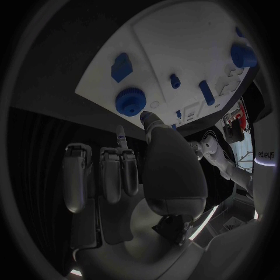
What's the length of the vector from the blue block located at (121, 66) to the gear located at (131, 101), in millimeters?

roughly 66 millimeters

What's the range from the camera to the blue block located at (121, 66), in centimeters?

6.5 centimeters.

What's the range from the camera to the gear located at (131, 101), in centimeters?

Approximately 13.0 centimeters.

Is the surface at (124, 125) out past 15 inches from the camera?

no

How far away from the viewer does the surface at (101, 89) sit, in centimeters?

Somewhere near 11.2 centimeters.

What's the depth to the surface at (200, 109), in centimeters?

About 21.5 centimeters from the camera.

